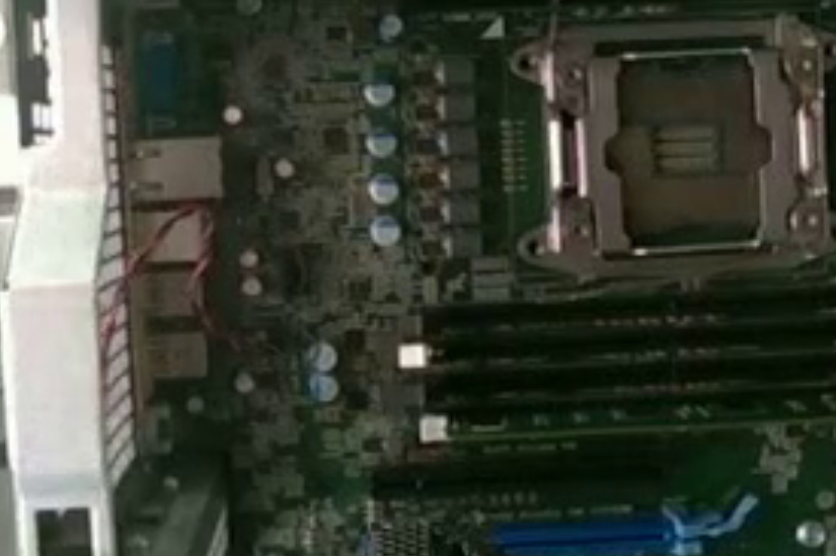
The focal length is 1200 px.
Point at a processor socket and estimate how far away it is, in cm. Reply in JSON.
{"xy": [682, 123], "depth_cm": 35.9}
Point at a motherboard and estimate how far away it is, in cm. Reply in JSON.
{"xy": [630, 229], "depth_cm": 35.9}
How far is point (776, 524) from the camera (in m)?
0.367
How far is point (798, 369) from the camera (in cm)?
36.1
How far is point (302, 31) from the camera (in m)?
0.357
